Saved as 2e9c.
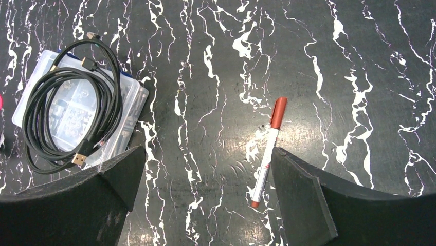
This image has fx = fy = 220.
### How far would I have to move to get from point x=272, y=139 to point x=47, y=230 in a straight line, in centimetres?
24.7 centimetres

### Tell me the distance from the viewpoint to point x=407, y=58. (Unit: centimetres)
26.0 centimetres

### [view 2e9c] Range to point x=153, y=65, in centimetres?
35.6 centimetres

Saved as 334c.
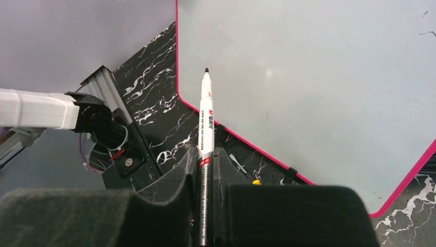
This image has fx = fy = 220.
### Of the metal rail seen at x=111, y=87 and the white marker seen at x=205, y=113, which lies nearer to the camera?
the white marker

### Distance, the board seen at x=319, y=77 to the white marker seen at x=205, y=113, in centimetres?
17.9 centimetres

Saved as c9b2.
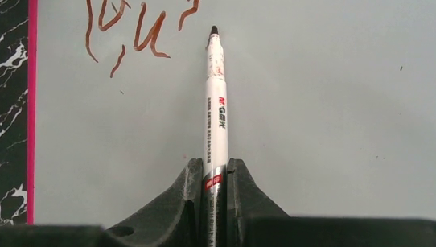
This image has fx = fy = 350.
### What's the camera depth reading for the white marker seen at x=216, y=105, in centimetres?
14.5 centimetres

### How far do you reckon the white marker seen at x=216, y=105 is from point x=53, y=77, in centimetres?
12.9 centimetres

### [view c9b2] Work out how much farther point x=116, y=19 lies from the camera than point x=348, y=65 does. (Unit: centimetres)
3.2 centimetres

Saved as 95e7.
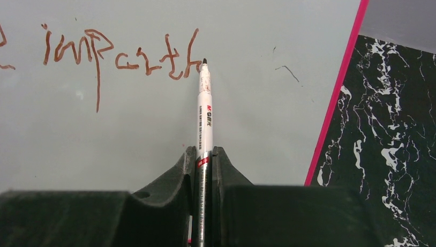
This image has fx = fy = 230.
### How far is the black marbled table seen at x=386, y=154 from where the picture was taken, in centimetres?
37.8 centimetres

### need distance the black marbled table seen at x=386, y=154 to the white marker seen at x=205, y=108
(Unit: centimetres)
37.0 centimetres

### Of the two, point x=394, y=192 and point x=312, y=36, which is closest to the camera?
point x=312, y=36

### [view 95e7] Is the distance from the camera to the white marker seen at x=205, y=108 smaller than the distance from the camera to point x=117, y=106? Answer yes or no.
yes

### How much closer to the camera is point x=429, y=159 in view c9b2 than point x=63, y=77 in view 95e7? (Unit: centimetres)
3.0 centimetres

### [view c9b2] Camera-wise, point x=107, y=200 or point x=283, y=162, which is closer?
point x=283, y=162

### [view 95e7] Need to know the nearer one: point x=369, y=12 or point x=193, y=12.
point x=193, y=12

